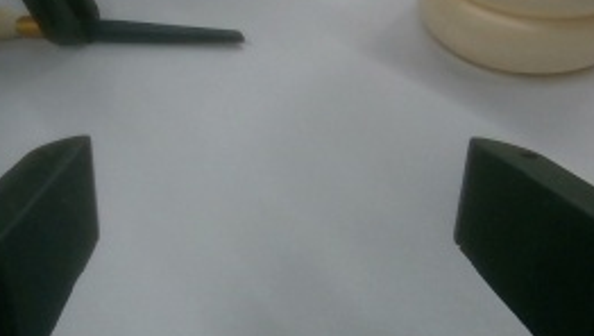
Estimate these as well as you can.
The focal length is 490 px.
Can you tell how far pixel (320, 312) is from the camera (cm)? 18 cm
Is the gap between the camera and pixel (488, 271) smaller than 6 cm? no
Not the pixel distance, the real one: how far is pixel (202, 278) from pixel (73, 259) (cm)? 11 cm
Which is further into the scene, pixel (184, 57) or pixel (202, 278)? pixel (184, 57)
How long would a straight line from pixel (320, 312) to pixel (184, 57) be (cm)? 16 cm
I need to know: is pixel (477, 332) over 30 cm from the camera? no
In this photo, does pixel (73, 259) lie less than 3.4 cm from the point the shot was taken from? no
How far from pixel (583, 19) is pixel (477, 332) (cm)? 14 cm
